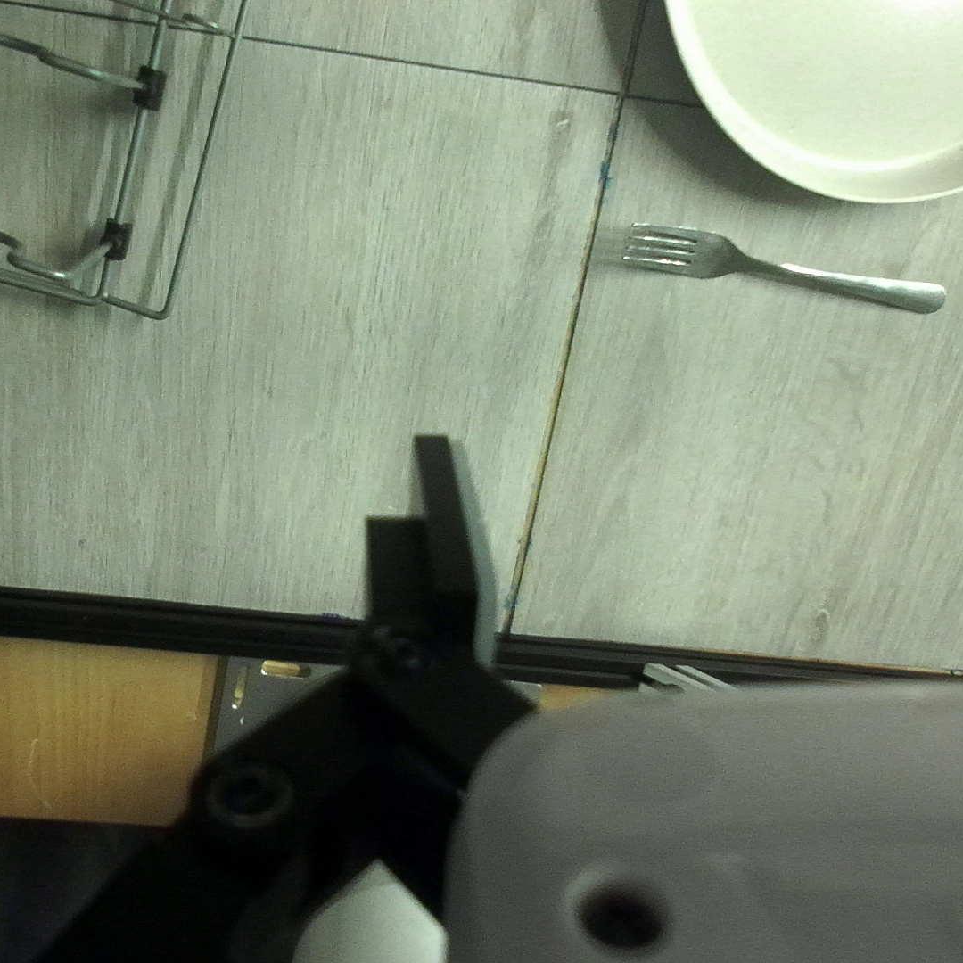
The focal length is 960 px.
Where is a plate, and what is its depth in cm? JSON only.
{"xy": [890, 98], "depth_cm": 45.9}
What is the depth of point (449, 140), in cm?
46.1
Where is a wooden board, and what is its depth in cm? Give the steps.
Pixel: (807, 432)
Opposite edges: (817, 658), (880, 206)
Size in pixels = √((880 - 817)² + (658 - 206)²) = 456 px
True size ≈ 26.2 cm
Depth = focal length · true size / size in pixels = 960 · 26.2 / 456 = 55.2 cm
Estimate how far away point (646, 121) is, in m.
0.46
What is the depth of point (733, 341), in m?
0.50
